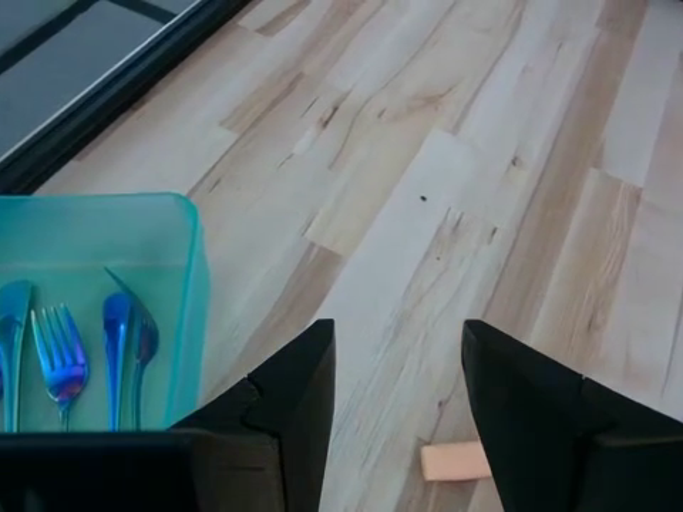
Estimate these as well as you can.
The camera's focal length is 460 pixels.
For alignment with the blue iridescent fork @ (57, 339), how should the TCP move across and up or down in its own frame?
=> 20 cm to the left, 9 cm down
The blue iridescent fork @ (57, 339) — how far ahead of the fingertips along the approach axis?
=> about 15 cm
